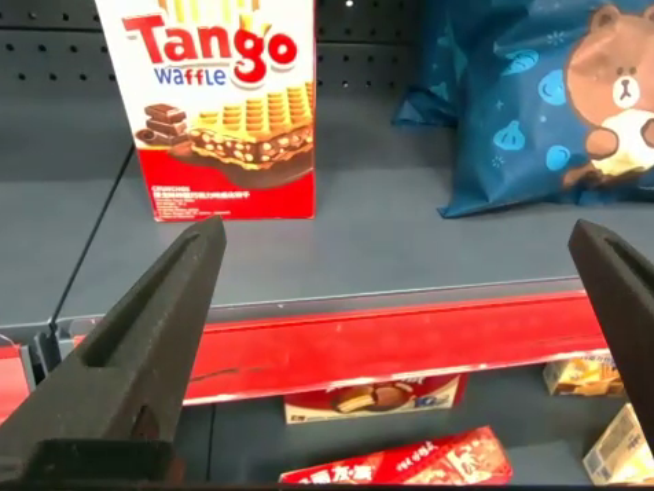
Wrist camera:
If you stretched a string from the surface at (473,427) straight to the red edge strip at (411,336), how long would it be?
Answer: ~458 millimetres
How far are the wafer box at (224,110) and the surface at (257,211) from each other?
Answer: Best guess: 63 millimetres.
Checking: how far is the red edge strip at (411,336) from my camera right now?
Answer: I'd estimate 232 millimetres.
Depth to the blue bear bag at (591,110), please.
Answer: 248 millimetres or so.
From the camera, how far is the wafer box at (224,110)?
Answer: Depth: 238 millimetres.
